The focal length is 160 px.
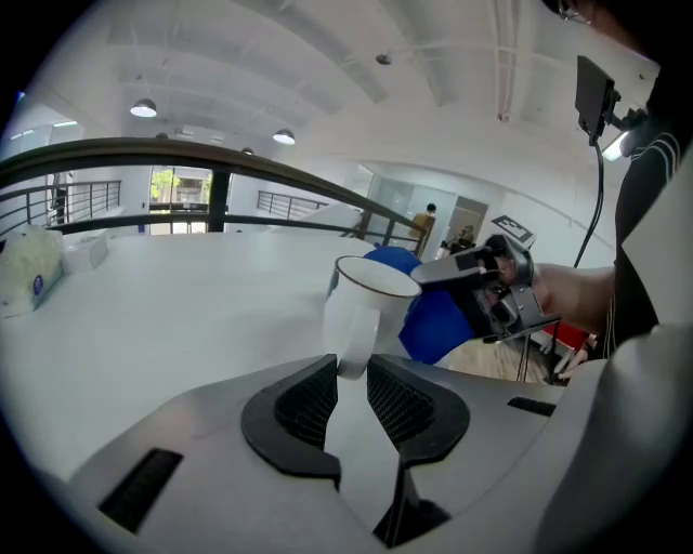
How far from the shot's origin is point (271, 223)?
0.68m

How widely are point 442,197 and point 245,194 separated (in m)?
6.13

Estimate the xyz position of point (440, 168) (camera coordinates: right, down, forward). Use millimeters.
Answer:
(1646, -1988, 2480)

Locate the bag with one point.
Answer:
[26, 282]

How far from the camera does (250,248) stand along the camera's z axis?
371mm

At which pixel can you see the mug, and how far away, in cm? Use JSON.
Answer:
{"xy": [368, 303], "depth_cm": 12.0}

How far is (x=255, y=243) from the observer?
409 millimetres

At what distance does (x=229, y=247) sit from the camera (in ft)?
1.11

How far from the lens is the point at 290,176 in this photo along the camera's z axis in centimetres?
59.5

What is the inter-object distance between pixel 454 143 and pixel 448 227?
2252 millimetres

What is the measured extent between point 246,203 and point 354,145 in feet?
13.12

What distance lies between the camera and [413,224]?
81.18 inches

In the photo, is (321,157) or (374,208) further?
(321,157)

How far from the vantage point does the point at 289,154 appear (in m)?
4.52

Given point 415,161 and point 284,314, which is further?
point 415,161

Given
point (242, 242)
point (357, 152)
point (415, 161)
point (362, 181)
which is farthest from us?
point (362, 181)

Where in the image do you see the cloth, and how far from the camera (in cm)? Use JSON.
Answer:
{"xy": [433, 319], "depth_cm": 15.4}

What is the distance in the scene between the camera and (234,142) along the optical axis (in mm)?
3747

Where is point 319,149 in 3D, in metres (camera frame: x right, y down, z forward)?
(-0.852, -3.498, 3.842)

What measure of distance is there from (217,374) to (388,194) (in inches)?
211.49
